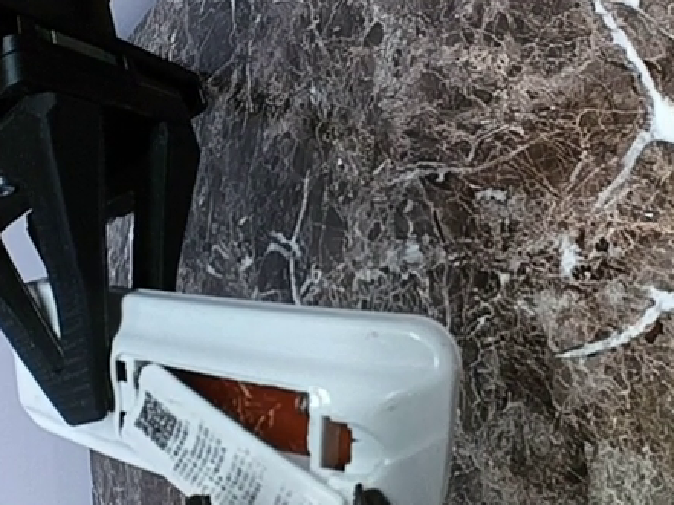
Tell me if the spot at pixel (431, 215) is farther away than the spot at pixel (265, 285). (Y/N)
N.
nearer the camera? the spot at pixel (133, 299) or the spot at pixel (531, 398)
spot at pixel (133, 299)
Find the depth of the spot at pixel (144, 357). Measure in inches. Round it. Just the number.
4
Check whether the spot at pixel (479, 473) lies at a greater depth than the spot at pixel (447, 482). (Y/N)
Y.
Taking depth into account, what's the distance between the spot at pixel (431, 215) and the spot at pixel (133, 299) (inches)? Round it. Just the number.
6
